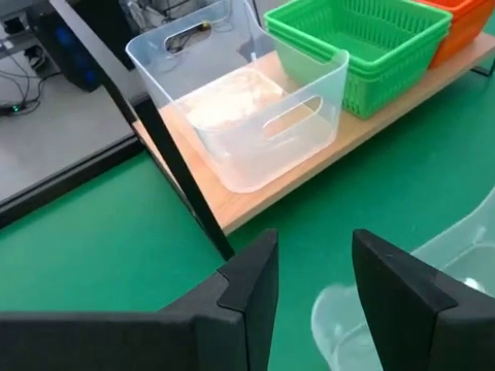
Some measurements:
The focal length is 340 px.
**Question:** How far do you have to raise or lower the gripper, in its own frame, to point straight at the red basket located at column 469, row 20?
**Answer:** Up: 10.3 centimetres

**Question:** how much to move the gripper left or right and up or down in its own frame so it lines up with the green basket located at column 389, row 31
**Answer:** Right: 10.5 centimetres, up: 9.3 centimetres

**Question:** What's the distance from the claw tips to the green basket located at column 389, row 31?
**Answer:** About 32.8 centimetres

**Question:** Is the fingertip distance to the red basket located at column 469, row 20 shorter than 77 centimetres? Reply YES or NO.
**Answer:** YES

